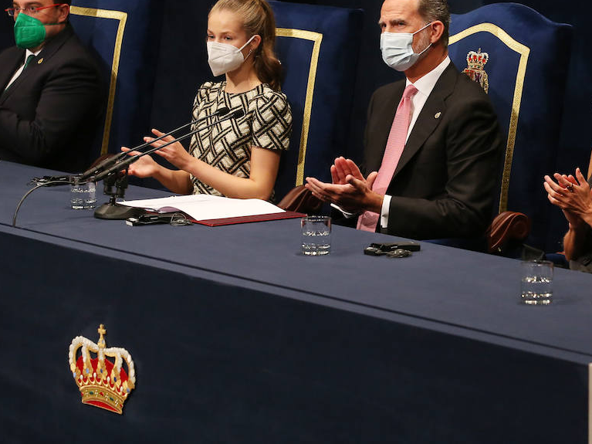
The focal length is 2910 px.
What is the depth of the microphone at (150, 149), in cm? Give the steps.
Opposite edges: (75, 182), (241, 108)
True size across the view ≈ 40.1 cm
Size in pixels = √((241 - 75)² + (182 - 108)²) = 182 px
Depth = focal length × true size / size in pixels = 2910 × 40.1 / 182 = 641.2 cm
